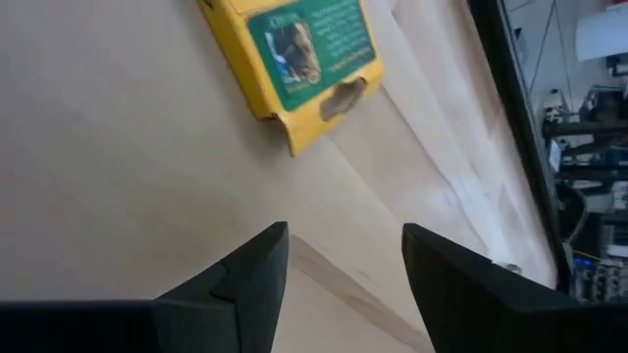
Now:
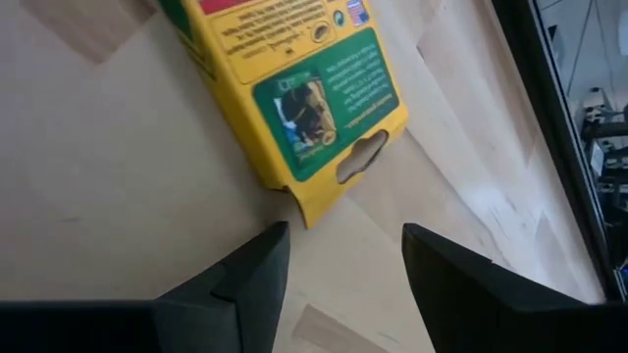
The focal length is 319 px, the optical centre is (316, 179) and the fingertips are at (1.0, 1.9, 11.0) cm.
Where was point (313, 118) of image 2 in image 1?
[300, 56]
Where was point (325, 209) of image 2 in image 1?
[309, 142]
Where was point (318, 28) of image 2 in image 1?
out of view
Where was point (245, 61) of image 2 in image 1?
out of view
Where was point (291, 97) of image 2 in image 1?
[281, 34]
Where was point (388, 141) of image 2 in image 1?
[366, 90]
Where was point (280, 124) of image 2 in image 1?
[271, 56]
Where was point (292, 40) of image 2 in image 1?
out of view
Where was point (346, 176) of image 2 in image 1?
[329, 115]
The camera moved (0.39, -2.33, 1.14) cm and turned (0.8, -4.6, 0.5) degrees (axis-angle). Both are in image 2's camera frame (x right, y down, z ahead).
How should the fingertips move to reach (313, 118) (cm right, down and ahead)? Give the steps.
In image 1: (300, 56)
Lens distortion: small
With the camera's turn undone = (300, 56) rotated by (-0.8, 4.6, -0.5) degrees = (325, 61)
Disparity in y = 61 - 118 = -57 px
Pixels from centre = 61 - 179 = -118 px
Depth = (focal length * move down - pixels from centre * move ahead) / disparity = (319 * (-2.33) - (-118) * 1.14) / (-57) = (-743.27 - (-134.52)) / (-57) = -608.75 / (-57) = 10.7 cm
Right of the camera = (x - centre x) * depth / focal length = (313 - 316) * 10.7 / 319 = -0.1 cm
Down from the camera = (y - centre y) * depth / focal length = (118 - 179) * 10.7 / 319 = -2.0 cm
From the fingertips = (right, down, depth) - fingertips = (-0.1, -2.0, 10.7) - (1.0, 1.9, 11.0) = (-1.1, -3.9, -0.3) cm
Is that point where the fingertips would close? no
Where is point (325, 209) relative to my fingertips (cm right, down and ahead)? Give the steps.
In image 1: (309, 142)
Lens distortion: small
With the camera's turn undone = (309, 142) rotated by (-0.8, 4.6, -0.5) degrees = (334, 146)
Disparity in y = 146 - 209 = -63 px
Pixels from centre = 146 - 179 = -33 px
Depth = (focal length * move down - pixels from centre * move ahead) / disparity = (319 * (-2.33) - (-33) * 1.14) / (-63) = (-743.27 - (-37.62)) / (-63) = -705.65 / (-63) = 11.2 cm
Right of the camera = (x - centre x) * depth / focal length = (325 - 316) * 11.2 / 319 = 0.3 cm
Down from the camera = (y - centre y) * depth / focal length = (209 - 179) * 11.2 / 319 = 1.1 cm
From the fingertips = (right, down, depth) - fingertips = (0.3, 1.1, 11.2) - (1.0, 1.9, 11.0) = (-0.7, -0.8, 0.2) cm
Is that point where the fingertips would close? maybe
